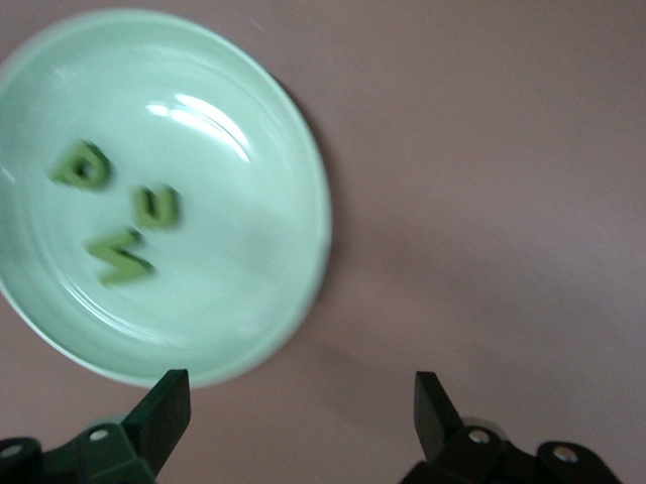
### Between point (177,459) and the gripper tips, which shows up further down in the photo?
point (177,459)

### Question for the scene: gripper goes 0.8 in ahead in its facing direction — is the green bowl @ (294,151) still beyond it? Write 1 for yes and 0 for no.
1

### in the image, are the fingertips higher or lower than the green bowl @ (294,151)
lower

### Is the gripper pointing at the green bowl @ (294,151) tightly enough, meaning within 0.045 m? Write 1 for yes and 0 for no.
0

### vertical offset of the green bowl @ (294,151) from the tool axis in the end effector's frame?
up 4.2 in

